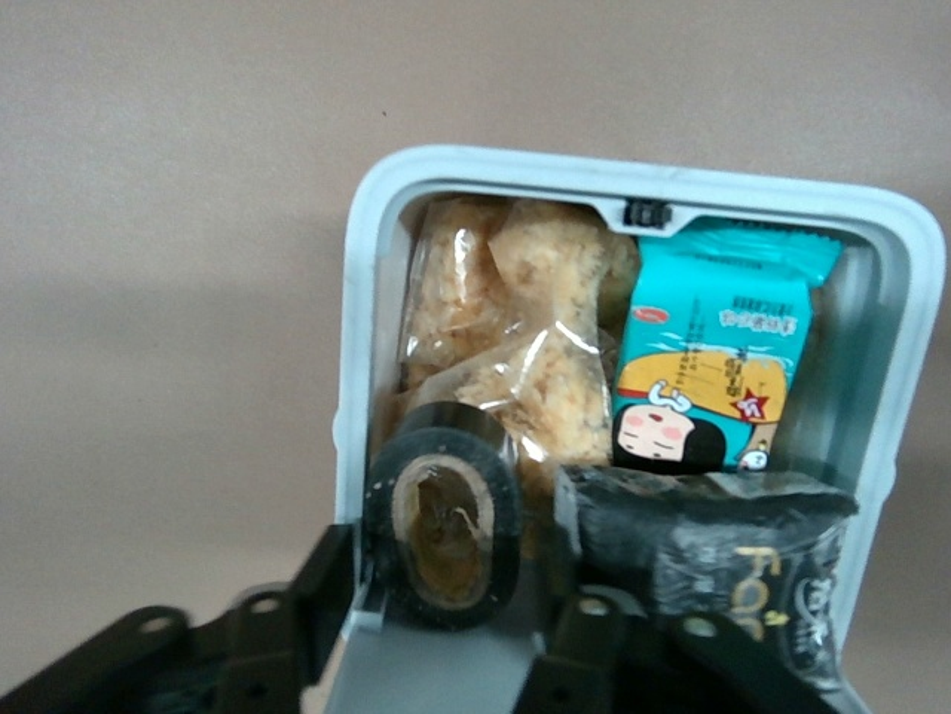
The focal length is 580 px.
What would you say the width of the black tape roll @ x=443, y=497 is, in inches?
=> 1.5 inches.
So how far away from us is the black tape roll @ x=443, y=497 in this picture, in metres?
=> 0.150 metres.
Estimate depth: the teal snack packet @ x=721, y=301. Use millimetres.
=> 155 millimetres.
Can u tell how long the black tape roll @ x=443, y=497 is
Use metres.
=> 0.058 metres.
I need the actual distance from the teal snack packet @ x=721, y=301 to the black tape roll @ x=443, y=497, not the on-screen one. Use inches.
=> 3.6 inches.
